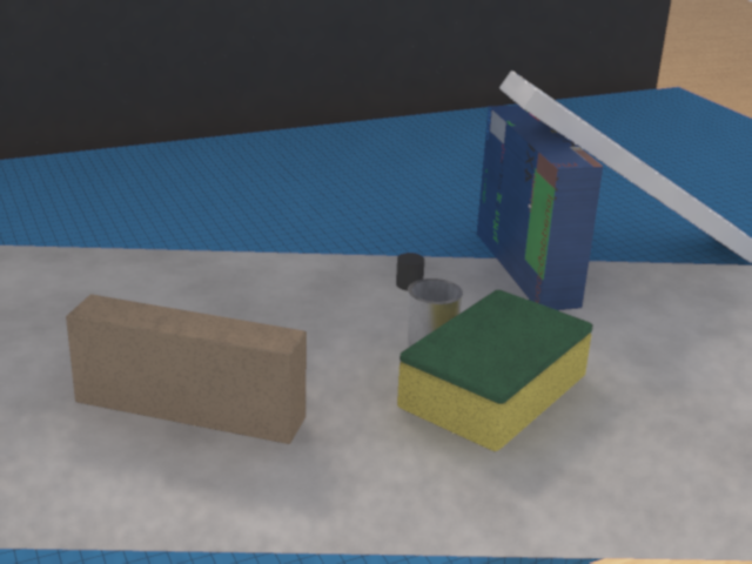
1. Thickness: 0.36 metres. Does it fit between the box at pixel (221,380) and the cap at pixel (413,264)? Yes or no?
no
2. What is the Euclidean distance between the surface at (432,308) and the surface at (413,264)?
0.10 metres
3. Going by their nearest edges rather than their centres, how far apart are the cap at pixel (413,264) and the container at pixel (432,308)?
0.06 metres
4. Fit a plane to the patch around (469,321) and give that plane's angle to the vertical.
90°
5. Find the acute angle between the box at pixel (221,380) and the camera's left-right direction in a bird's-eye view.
15°
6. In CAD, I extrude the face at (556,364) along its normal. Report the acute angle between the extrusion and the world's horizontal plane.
2°
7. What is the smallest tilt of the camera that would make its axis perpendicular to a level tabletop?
63°
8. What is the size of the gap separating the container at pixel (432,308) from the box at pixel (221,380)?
0.11 metres
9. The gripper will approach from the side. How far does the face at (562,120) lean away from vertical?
0°
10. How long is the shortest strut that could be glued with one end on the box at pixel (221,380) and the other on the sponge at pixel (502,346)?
0.06 metres
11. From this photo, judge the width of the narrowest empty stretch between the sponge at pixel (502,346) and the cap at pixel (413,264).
0.09 metres
